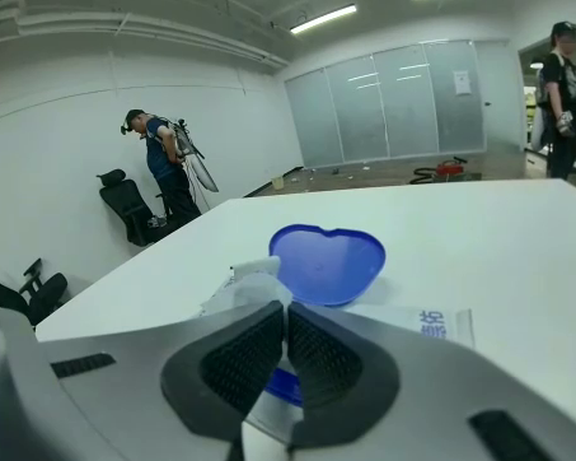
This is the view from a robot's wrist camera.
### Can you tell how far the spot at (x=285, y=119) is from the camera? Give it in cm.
422.0

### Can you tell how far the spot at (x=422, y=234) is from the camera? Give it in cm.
21.6

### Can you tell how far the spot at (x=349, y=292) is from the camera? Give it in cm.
14.7

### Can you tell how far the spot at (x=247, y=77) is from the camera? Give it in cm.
320.8

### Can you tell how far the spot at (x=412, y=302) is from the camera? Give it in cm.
14.5

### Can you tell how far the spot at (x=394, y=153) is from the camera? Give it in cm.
365.8

